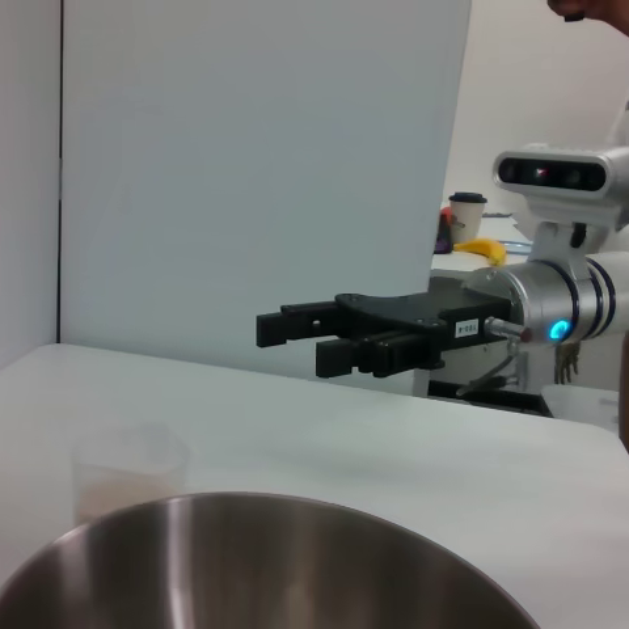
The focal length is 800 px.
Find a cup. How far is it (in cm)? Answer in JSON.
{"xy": [130, 473], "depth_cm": 45.9}
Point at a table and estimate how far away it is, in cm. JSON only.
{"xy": [455, 486], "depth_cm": 63.3}
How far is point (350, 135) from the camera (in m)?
0.799
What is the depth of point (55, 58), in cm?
83.1
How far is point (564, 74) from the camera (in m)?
2.515
